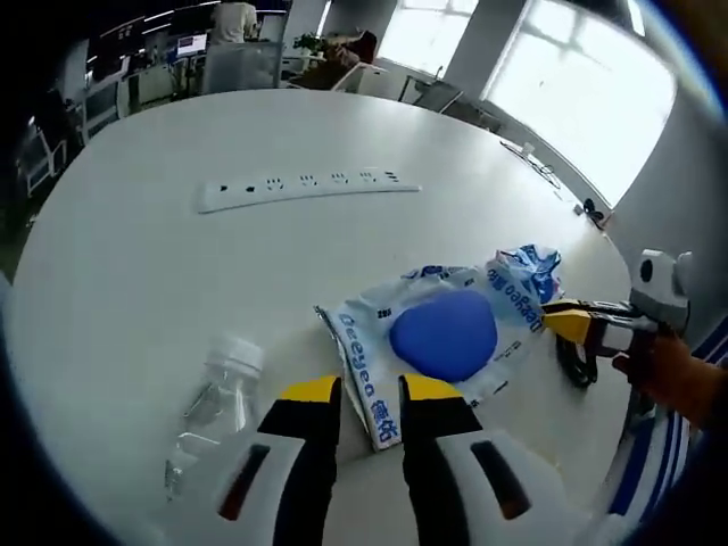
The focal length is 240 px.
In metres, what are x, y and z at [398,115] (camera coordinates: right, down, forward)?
(0.086, -0.471, 0.611)

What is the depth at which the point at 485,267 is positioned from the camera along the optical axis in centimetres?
25.5

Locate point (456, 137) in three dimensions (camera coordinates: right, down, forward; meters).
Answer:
(0.284, -0.442, 0.663)

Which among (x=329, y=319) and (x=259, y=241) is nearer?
(x=329, y=319)

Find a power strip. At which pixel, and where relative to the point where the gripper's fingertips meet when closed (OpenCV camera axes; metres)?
(307,188), offset (-0.072, -0.149, 0.143)

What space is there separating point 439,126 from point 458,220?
559 millimetres

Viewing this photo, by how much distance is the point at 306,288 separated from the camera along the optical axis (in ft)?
0.620

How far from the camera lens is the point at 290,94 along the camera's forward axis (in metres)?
0.527

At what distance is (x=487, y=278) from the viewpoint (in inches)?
9.62

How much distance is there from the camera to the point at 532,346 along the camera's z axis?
18.9cm

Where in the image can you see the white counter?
(137, 239)

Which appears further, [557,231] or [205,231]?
[557,231]

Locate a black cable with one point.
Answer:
(578,362)

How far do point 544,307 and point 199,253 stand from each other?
0.341m

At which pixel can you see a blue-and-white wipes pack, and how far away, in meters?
(438, 341), 0.179 meters

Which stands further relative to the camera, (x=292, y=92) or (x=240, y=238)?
(x=292, y=92)

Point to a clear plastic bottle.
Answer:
(211, 415)

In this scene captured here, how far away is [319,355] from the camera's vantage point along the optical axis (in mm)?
159

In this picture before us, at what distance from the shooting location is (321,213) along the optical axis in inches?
9.70

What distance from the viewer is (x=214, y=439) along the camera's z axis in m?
0.099

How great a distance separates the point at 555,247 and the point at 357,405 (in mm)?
517

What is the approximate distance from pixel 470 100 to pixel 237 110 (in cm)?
266.7
